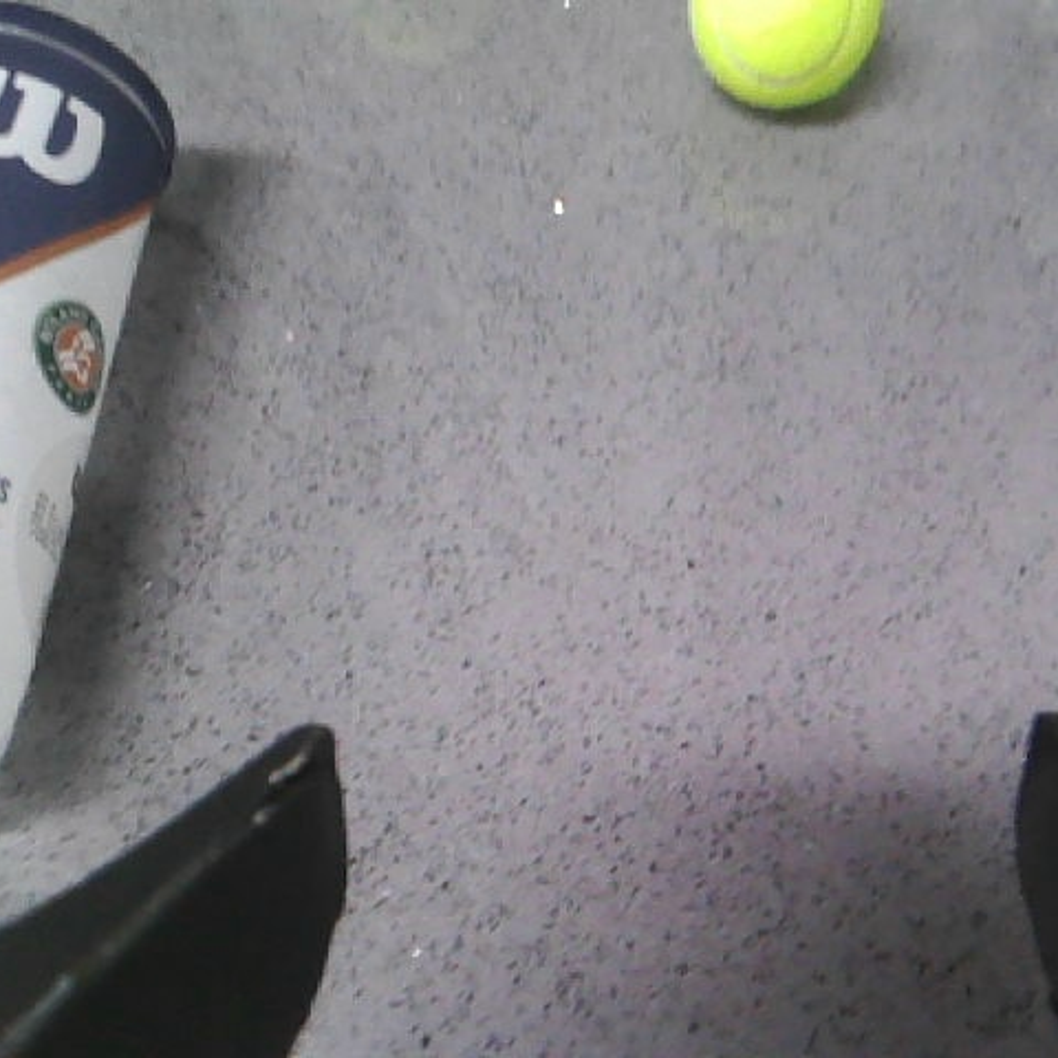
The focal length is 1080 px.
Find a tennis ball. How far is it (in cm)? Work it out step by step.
Pixel: (779, 54)
Endpoints: (699, 55), (867, 55)
Span in pixels = 867 - 699 = 168 px
True span ≈ 5.8 cm
Depth = focal length · true span / span in pixels = 1080 · 5.8 / 168 = 37.3 cm
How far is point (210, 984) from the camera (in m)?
0.084
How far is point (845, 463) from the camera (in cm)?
32.4
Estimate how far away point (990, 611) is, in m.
0.301
